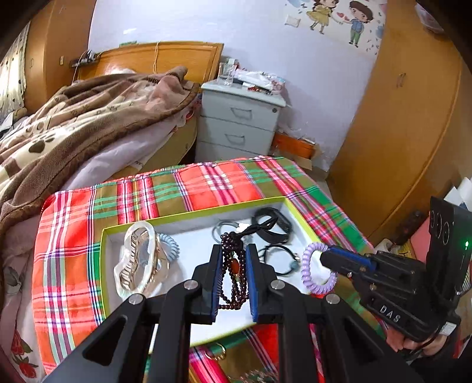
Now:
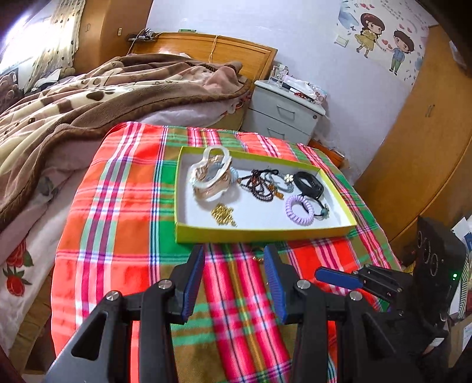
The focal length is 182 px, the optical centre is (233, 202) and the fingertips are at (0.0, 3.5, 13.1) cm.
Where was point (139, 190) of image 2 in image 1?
[78, 294]
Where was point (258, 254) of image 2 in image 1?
[216, 350]
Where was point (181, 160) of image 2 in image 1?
[107, 245]
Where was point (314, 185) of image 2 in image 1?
[279, 224]
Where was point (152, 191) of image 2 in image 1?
[90, 293]
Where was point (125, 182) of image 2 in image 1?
[64, 285]
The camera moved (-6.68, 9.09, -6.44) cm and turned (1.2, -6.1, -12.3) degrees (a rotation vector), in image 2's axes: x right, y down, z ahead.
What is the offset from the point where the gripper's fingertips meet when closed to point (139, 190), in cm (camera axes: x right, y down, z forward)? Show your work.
In image 1: (78, 294)
Lens distortion: too large to triangulate
Depth by eye ≈ 22.1 cm
Right of the camera ≈ -12.7 cm
Down from the camera ≈ -1.6 cm
Offset = (right, down, depth) - fingertips = (-12.7, -1.6, 22.1) - (0.0, 3.5, 13.1) = (-12.7, -5.1, 9.0) cm
If I closed now, would that point be between the fingertips? no
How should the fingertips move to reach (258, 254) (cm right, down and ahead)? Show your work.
In image 1: (216, 350)
Lens distortion: too large to triangulate
Depth by eye ≈ 20.8 cm
Right of the camera ≈ 2.9 cm
Down from the camera ≈ 6.2 cm
Offset = (right, down, depth) - fingertips = (2.9, 6.2, 20.8) - (0.0, 3.5, 13.1) = (2.9, 2.7, 7.7) cm
If I closed now, would that point be between the fingertips? no
